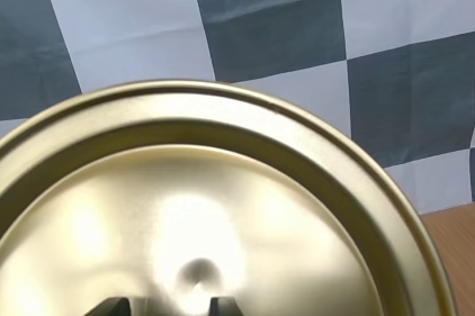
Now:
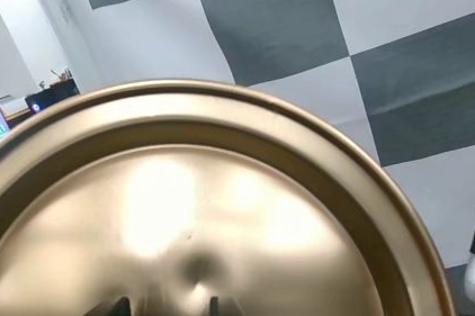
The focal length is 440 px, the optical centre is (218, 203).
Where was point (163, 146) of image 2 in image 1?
moved
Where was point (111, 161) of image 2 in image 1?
moved
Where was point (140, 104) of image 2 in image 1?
moved
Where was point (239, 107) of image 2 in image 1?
moved
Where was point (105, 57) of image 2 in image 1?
out of view
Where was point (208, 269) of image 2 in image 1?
moved
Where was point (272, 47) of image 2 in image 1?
out of view
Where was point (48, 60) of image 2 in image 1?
out of view
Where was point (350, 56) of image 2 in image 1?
out of view
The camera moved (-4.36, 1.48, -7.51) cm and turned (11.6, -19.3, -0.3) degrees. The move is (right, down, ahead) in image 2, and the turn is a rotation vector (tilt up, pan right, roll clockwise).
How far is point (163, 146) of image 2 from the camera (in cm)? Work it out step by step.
Match in image 1: it moved, so can't triangulate
Estimated depth ≈ 15.6 cm
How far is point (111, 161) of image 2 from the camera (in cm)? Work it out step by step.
Match in image 1: it moved, so can't triangulate
Estimated depth ≈ 15.4 cm
